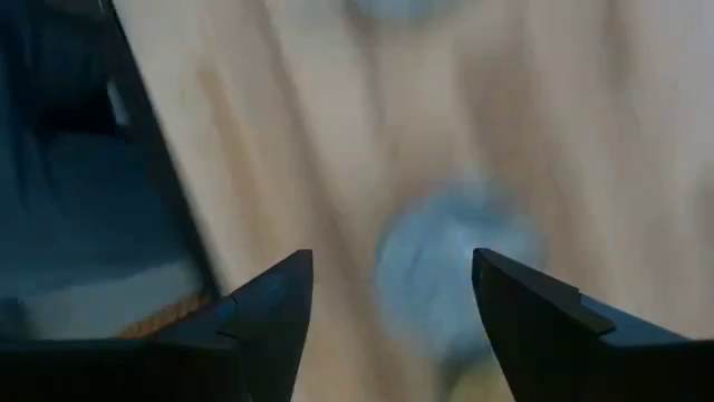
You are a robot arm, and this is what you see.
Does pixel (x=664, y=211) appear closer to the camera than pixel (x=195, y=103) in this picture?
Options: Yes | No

Yes

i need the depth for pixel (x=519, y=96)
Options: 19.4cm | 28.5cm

19.4cm

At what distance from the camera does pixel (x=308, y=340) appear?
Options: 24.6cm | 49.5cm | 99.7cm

24.6cm

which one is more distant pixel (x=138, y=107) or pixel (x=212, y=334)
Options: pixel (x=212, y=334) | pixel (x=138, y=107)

pixel (x=138, y=107)

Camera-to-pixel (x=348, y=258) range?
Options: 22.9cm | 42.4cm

22.9cm

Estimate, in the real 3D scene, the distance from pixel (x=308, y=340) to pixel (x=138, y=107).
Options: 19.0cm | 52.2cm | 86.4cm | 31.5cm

19.0cm

